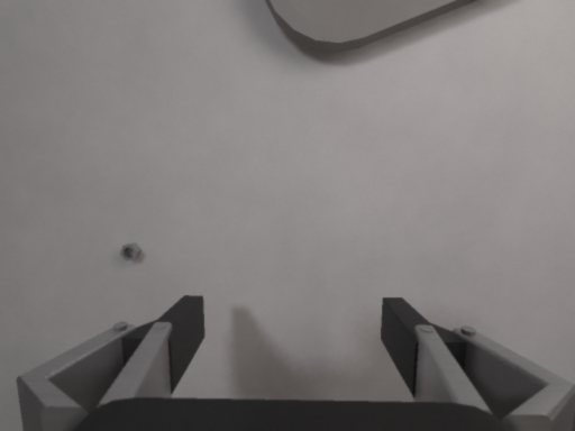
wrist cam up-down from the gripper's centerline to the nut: Up: 2 cm
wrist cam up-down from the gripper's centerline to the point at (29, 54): Up: 14 cm
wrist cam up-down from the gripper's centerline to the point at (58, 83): Up: 12 cm
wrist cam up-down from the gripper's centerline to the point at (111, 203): Up: 5 cm
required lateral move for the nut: Left
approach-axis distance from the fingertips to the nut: 4 cm
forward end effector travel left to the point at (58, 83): 4 cm
